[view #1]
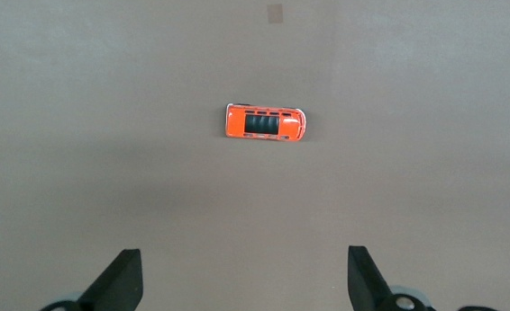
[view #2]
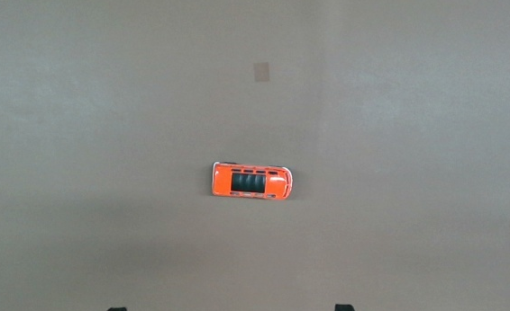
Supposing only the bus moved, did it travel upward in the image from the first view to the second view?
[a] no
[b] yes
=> [a]
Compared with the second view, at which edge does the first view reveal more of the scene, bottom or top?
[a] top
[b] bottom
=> [b]
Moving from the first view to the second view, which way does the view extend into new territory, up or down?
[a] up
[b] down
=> [a]
